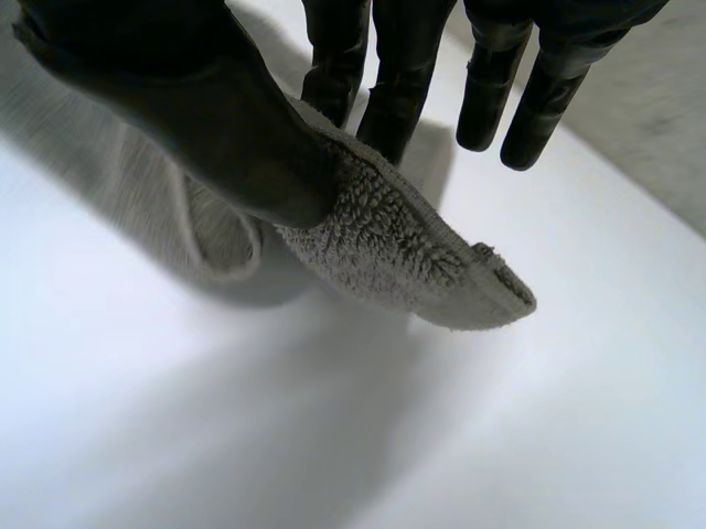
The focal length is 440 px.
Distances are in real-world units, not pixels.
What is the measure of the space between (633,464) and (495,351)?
0.125 meters

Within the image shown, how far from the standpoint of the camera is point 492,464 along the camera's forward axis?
0.287 m

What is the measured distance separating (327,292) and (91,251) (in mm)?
160

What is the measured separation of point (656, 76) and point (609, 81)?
2.17 inches

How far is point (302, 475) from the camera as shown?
25.1 centimetres

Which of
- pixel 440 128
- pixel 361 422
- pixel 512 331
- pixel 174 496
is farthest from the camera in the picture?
pixel 440 128

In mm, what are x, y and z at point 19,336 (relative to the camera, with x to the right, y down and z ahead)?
(-189, 44, 247)

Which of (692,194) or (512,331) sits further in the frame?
(692,194)

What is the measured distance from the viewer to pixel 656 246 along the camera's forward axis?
0.503 metres

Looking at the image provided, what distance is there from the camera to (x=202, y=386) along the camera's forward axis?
263 millimetres

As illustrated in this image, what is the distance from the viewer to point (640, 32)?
0.557m

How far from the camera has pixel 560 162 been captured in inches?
21.48

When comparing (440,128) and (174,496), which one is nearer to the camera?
(174,496)

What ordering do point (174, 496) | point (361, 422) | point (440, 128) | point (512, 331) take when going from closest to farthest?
point (174, 496) < point (361, 422) < point (512, 331) < point (440, 128)

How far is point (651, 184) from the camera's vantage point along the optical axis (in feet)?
1.935

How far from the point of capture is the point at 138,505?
219 mm

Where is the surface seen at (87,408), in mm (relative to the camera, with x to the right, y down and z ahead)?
(-144, 82, 238)

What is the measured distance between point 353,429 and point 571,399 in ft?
0.589

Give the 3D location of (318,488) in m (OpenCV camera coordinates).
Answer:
(-0.018, 0.131, 0.249)

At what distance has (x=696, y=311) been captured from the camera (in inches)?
17.59

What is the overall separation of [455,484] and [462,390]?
6.3cm

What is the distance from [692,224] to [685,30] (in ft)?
0.788

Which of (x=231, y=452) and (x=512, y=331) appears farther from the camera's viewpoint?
(x=512, y=331)
